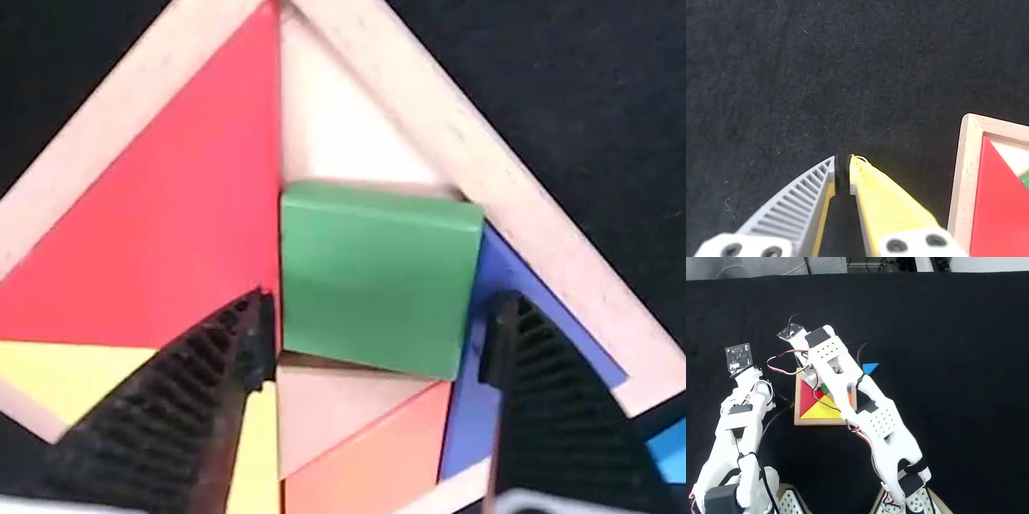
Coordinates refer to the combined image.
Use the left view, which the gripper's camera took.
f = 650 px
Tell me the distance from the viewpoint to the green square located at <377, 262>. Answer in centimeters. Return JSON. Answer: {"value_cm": 12}
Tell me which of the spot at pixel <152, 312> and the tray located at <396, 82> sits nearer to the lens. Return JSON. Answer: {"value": "tray located at <396, 82>"}
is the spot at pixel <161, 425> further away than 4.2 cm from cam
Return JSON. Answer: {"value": true}
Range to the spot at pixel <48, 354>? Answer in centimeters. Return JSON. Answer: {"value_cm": 15}
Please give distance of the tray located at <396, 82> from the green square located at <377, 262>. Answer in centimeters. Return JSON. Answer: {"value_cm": 3}
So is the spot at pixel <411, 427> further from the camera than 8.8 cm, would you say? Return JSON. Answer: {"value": true}
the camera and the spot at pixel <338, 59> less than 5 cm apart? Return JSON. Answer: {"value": false}
